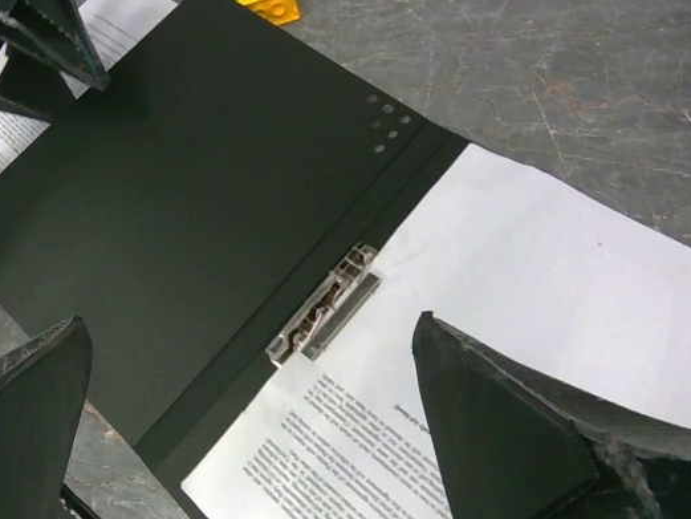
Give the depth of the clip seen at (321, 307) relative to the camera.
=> about 37.7 centimeters
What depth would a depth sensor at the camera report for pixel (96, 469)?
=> about 35.4 centimeters
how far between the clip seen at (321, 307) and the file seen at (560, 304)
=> about 14.1 centimeters
